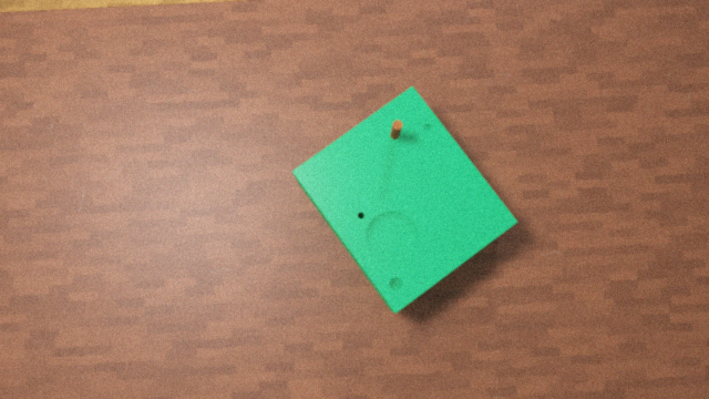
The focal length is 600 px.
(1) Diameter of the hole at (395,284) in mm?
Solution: 12 millimetres
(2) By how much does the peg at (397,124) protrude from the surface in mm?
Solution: 38 millimetres
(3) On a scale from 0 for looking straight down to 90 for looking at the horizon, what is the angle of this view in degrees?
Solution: 8°
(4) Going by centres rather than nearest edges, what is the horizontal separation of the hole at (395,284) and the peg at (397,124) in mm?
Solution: 145 millimetres
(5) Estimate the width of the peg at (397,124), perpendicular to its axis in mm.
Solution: 9 millimetres
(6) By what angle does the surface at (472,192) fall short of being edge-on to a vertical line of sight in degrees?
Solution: 90°
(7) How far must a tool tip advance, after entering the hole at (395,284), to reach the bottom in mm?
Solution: 6 millimetres
